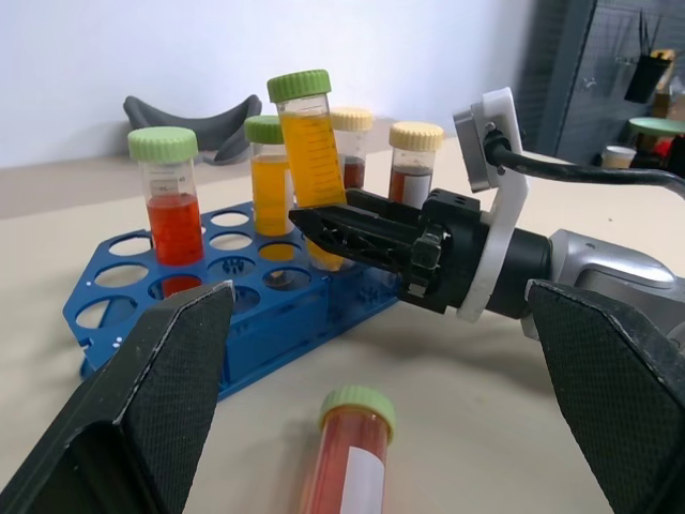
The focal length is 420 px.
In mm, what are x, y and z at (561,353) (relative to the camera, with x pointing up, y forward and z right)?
(-20, 87, 45)

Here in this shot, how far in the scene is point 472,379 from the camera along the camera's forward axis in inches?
9.56

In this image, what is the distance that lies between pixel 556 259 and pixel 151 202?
219mm

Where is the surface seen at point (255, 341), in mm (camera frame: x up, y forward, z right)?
(-45, 229, -47)

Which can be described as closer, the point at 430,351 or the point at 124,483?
the point at 124,483

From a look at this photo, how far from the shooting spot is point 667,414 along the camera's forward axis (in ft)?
0.192

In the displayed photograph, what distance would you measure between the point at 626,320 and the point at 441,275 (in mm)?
146

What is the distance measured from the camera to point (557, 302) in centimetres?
8.9

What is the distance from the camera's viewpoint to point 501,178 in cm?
19.9

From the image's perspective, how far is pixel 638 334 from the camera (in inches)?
2.68

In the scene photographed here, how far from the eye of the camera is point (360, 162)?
12.70 inches

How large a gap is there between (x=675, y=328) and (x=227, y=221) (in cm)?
30.3

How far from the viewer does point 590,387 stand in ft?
0.251

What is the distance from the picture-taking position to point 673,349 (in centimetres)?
6.5

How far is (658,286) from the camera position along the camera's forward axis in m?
0.189

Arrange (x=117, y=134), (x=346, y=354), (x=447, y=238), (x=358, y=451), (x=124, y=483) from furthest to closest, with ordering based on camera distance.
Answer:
1. (x=117, y=134)
2. (x=346, y=354)
3. (x=447, y=238)
4. (x=358, y=451)
5. (x=124, y=483)

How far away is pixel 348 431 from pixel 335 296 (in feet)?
0.316

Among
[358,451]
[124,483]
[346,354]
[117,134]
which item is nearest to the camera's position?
[124,483]

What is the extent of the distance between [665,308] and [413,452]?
128 mm

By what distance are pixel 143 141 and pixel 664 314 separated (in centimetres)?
25.9

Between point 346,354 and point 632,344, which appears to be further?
point 346,354

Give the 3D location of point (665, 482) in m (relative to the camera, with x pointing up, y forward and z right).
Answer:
(-0.033, 0.061, 0.047)

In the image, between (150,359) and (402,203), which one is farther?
(402,203)
